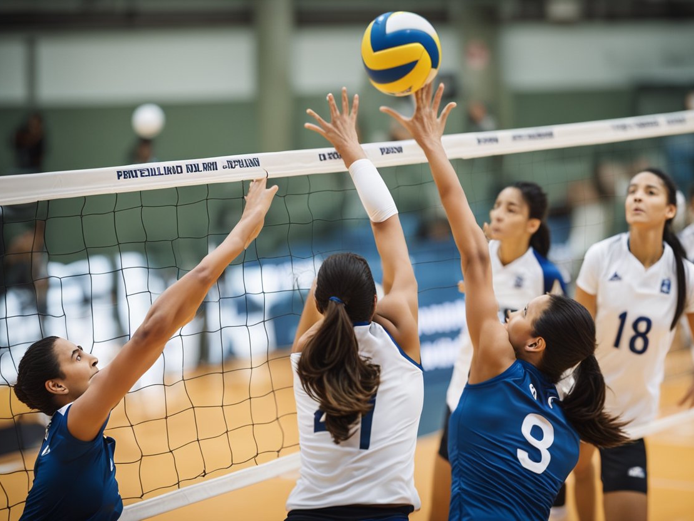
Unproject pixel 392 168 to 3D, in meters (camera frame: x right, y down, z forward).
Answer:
(0.70, -1.41, 11.30)

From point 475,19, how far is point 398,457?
39.9ft

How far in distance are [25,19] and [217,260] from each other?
10.7m

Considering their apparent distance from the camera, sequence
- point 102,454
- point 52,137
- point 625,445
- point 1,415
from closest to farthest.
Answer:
point 102,454 → point 625,445 → point 1,415 → point 52,137

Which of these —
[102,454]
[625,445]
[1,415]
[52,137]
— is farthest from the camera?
[52,137]

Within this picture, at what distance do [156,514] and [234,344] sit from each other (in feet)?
21.0

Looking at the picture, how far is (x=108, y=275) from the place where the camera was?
31.8ft

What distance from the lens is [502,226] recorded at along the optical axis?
12.9 feet

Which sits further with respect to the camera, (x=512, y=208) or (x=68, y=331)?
(x=68, y=331)

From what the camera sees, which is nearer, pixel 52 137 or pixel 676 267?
pixel 676 267

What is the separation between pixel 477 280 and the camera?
265 cm

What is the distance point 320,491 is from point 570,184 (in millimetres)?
10450

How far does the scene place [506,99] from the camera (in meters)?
13.4

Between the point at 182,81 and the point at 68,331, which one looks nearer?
the point at 68,331

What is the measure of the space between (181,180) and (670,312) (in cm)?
250

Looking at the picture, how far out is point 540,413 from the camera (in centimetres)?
249

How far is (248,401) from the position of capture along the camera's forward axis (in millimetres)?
7873

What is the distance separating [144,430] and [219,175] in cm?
443

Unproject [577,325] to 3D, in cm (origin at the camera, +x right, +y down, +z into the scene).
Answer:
(78, 22, 249)

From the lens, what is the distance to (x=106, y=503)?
257 cm

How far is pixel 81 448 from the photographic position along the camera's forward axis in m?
2.45

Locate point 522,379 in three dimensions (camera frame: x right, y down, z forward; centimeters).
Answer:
(59, 40, 250)

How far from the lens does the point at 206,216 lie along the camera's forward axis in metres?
11.2
